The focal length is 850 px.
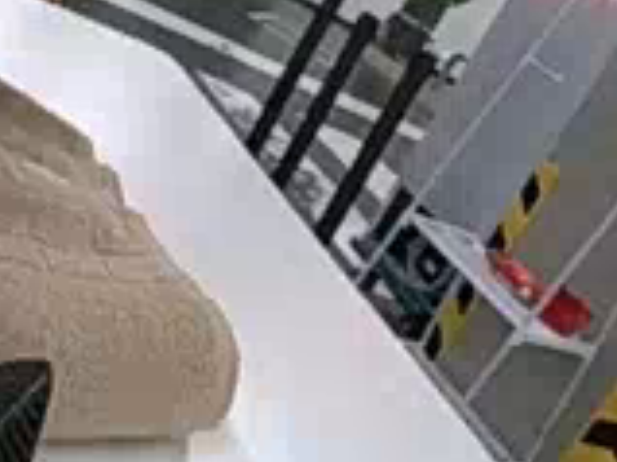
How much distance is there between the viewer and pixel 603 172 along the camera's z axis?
2.331m

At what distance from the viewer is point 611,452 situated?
2.144 meters

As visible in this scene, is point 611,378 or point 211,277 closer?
point 211,277

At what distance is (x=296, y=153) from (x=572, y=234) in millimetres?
866

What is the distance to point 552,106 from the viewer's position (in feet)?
8.167

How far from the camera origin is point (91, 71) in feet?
2.468

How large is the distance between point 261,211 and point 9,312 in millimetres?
371

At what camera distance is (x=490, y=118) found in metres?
2.632

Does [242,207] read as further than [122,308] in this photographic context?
Yes

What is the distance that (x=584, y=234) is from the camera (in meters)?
2.337

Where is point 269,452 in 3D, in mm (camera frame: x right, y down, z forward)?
(-16, 96, 387)

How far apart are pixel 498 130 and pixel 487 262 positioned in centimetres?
53.2

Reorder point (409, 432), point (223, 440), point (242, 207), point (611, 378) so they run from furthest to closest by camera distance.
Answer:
point (611, 378) → point (242, 207) → point (409, 432) → point (223, 440)

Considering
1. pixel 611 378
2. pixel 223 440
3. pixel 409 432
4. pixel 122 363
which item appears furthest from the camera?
pixel 611 378

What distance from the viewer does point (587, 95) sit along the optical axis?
242.4cm

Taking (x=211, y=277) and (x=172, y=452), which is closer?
(x=172, y=452)

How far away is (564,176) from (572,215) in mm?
127

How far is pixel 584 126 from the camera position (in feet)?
7.914

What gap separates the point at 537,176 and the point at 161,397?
2327 mm

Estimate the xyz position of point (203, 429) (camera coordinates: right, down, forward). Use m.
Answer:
(-0.040, 0.077, 0.347)

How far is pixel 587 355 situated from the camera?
84.53 inches

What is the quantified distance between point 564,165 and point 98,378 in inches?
90.77

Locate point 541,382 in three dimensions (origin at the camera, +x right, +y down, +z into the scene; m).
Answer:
(0.635, 0.408, 2.291)
